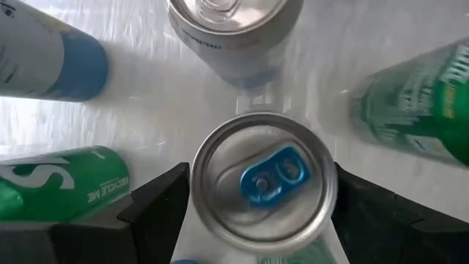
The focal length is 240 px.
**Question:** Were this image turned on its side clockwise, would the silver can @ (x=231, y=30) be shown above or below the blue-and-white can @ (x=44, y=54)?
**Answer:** below

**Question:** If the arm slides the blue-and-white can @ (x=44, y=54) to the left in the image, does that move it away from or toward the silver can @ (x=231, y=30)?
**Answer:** away from

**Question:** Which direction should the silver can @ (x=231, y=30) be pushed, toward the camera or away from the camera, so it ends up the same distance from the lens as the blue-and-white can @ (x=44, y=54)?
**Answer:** away from the camera

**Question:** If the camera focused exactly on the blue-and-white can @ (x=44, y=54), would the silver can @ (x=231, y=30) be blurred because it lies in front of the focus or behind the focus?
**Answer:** in front of the focus

